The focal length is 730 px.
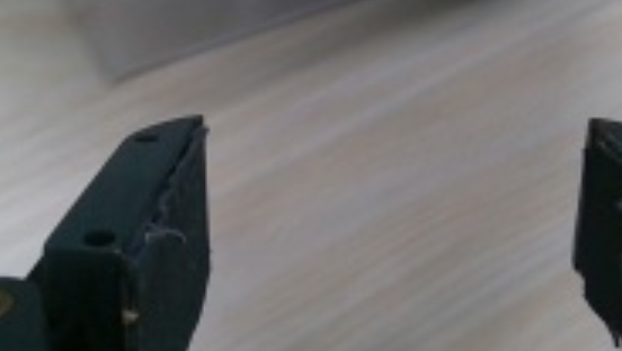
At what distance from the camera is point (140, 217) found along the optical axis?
78 millimetres

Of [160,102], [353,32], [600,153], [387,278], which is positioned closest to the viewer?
[600,153]

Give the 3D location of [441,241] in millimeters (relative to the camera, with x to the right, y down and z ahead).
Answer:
(28, 14, 159)

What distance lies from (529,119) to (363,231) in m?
0.06

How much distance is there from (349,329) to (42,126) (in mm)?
82

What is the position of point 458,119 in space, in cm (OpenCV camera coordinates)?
(3.6, -1.4, 18.0)

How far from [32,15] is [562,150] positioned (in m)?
0.14

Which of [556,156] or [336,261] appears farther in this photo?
[556,156]

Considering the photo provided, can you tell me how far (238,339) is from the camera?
142 mm

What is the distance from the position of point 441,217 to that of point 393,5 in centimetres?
6.9

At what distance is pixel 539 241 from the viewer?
0.531 ft

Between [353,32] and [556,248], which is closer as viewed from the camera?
[556,248]

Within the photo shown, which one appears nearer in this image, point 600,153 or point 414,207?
point 600,153

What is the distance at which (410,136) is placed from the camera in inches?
6.90

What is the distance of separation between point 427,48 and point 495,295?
0.07 m

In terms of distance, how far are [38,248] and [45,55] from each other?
53mm

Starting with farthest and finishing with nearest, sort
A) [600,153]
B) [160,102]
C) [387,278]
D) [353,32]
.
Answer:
[353,32]
[160,102]
[387,278]
[600,153]

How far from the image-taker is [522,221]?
164 mm

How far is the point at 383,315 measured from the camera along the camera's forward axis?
0.15 meters

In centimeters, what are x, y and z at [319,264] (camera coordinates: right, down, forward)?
(0.2, 1.8, 15.3)

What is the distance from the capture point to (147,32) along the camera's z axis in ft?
0.54

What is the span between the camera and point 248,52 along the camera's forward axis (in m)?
0.18

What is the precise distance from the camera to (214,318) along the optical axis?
0.14 meters
